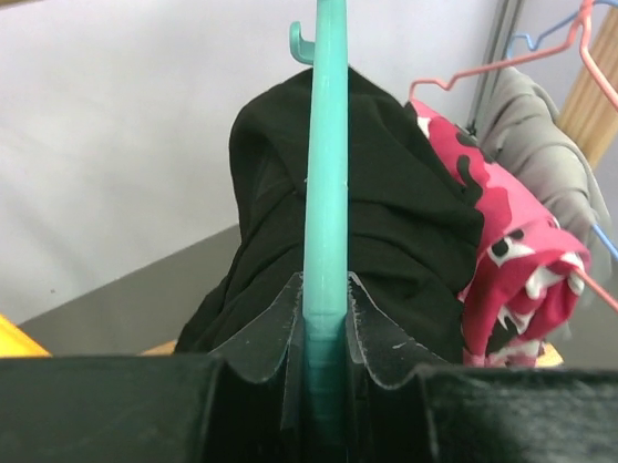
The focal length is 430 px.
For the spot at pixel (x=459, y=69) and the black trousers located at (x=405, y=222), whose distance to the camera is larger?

The farther one is the spot at pixel (x=459, y=69).

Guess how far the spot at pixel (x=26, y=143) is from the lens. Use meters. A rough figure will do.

0.51m from the camera.

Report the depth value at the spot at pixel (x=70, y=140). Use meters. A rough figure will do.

Approximately 0.54m.

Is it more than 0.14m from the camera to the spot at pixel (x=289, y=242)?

Yes.

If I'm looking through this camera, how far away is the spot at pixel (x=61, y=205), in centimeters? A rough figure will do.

Roughly 59cm.

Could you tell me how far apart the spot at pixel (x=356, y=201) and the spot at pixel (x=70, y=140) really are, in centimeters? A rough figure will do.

Around 48cm.

